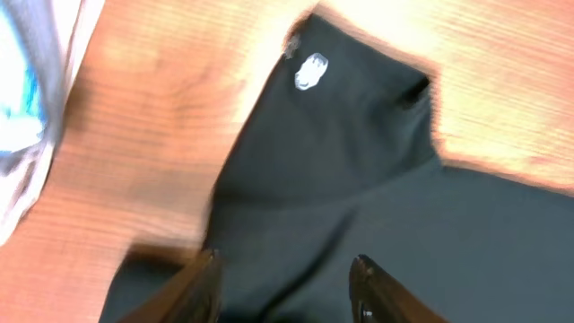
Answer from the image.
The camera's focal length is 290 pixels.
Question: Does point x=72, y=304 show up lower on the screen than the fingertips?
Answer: Yes.

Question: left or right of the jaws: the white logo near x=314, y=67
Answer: For the white logo near x=314, y=67, it's right.

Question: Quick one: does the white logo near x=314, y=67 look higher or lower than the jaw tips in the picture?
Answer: In the picture, the white logo near x=314, y=67 appears higher than the jaw tips.

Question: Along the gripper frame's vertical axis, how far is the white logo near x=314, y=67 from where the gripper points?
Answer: Go 3.7 cm up.

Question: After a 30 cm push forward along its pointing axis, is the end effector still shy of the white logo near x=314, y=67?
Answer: no

